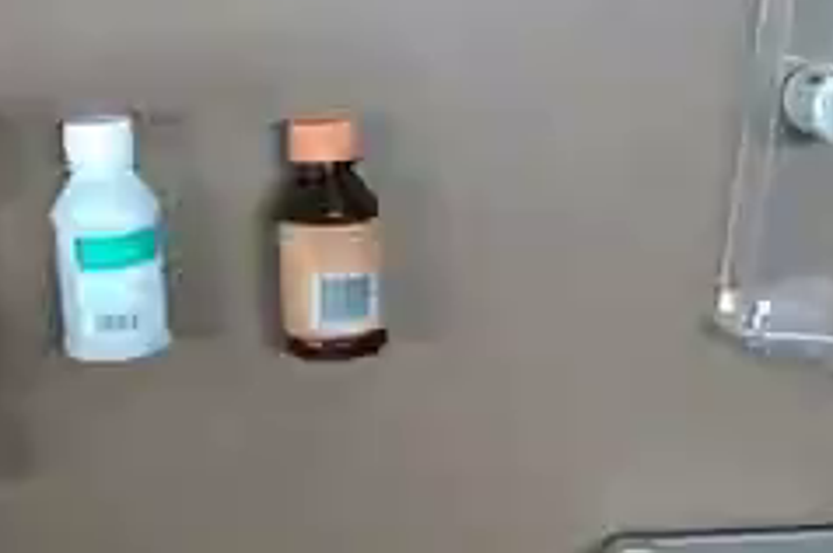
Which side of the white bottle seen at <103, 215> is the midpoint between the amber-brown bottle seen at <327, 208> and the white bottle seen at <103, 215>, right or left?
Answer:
right
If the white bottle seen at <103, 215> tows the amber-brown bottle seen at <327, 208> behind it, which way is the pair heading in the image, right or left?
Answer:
left
